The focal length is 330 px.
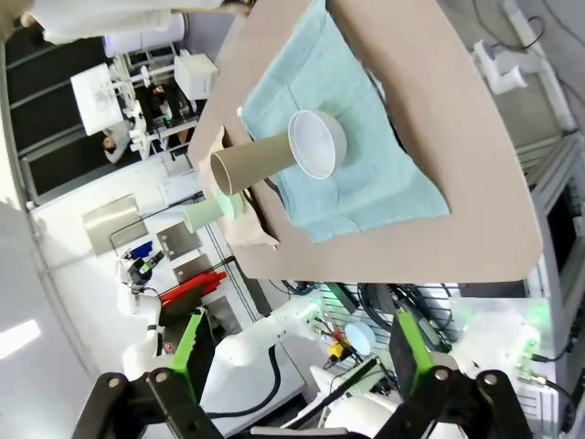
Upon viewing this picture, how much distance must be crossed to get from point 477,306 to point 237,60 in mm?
747

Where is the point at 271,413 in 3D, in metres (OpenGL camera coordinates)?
(-0.333, -2.909, -4.593)

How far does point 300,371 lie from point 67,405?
3.304 metres

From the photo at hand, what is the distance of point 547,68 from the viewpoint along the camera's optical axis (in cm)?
77.7

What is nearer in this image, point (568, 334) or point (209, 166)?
point (568, 334)

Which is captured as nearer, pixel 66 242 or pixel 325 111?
pixel 325 111

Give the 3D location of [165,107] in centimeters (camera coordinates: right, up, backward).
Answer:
(-119.3, 111.4, -282.1)

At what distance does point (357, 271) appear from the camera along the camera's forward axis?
2.177 ft

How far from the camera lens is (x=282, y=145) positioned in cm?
60.8

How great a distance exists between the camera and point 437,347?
2.277 feet

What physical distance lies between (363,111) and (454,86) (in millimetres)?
155

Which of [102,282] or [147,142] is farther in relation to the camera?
[102,282]

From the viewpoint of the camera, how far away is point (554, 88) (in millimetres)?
788

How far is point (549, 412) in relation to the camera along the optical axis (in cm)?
49.1

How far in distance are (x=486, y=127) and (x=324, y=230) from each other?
42.8cm

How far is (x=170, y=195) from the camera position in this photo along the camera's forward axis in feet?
13.122

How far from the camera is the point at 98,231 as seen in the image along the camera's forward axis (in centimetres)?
361.4
